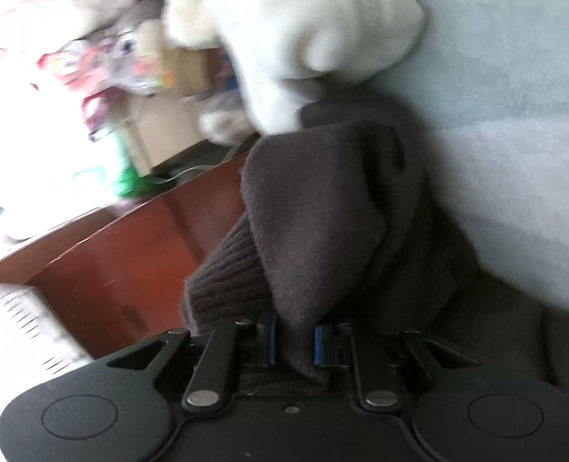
The point at (x=68, y=353) or the point at (x=405, y=89), which one's closer? Format: JSON
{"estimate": "point at (x=405, y=89)"}

Is the point at (x=484, y=88) set back farther from the camera than the point at (x=209, y=183)? Format: JSON
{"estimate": false}

closer to camera: the point at (x=231, y=79) or the point at (x=271, y=132)? Format: JSON
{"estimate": "point at (x=271, y=132)"}

Along the viewing direction, how far away is the point at (x=216, y=49), in inches? Format: JSON
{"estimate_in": 16.3}

